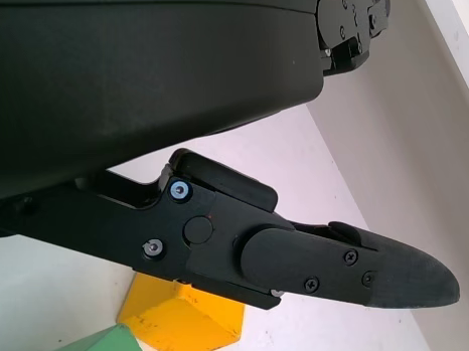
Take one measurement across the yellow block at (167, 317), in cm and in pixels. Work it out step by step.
Real span ≈ 6.3 cm
Edges: (123, 303), (236, 341)
Span in pixels = sqrt((236 - 123)^2 + (341 - 303)^2) = 119 px
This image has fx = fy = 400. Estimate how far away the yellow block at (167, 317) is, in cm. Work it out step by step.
Distance = focal length * real span / span in pixels = 400 * 6.3 / 119 = 21.2 cm
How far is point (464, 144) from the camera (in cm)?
55.6
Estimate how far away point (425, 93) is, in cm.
55.3
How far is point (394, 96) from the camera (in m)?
0.57
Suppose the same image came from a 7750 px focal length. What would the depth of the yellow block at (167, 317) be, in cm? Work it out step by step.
Distance = focal length * real span / span in pixels = 7750 * 6.3 / 119 = 410.3 cm
